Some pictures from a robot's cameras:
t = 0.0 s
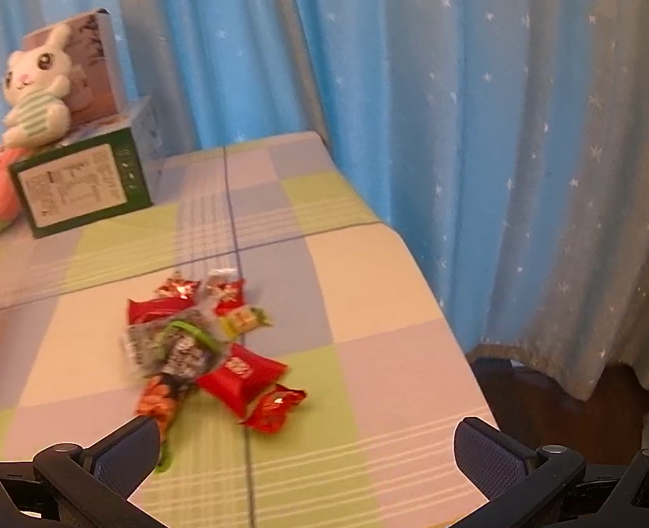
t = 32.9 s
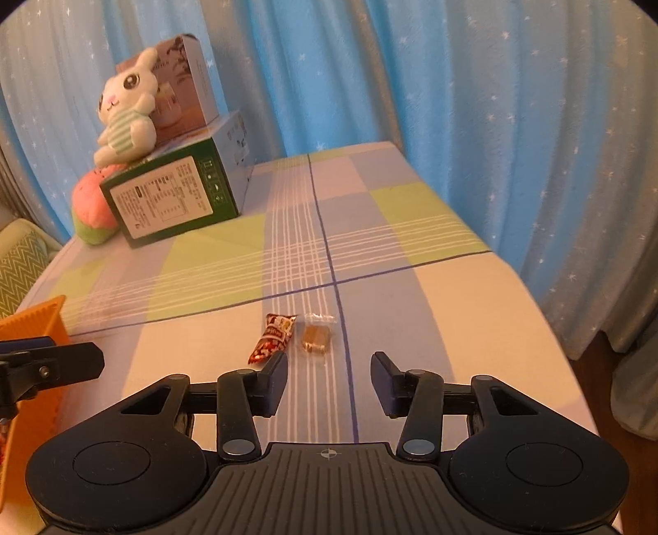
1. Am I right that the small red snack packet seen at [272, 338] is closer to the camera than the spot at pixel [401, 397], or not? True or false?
False.
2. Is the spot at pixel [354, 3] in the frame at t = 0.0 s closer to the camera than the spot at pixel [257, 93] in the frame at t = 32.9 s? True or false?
False.
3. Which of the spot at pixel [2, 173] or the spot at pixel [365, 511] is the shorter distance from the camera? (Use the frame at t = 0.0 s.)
The spot at pixel [365, 511].
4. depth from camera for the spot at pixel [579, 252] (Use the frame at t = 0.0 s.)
Roughly 38.7 inches.
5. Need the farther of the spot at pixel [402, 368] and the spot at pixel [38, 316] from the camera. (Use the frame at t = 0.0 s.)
The spot at pixel [38, 316].
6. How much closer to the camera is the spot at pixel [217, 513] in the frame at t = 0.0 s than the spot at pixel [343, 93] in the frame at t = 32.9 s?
13.3 inches.
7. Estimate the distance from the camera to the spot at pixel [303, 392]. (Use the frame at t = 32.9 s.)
Roughly 8.6 inches.
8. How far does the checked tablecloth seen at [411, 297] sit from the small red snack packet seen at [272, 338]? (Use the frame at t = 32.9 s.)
Roughly 4.9 inches.
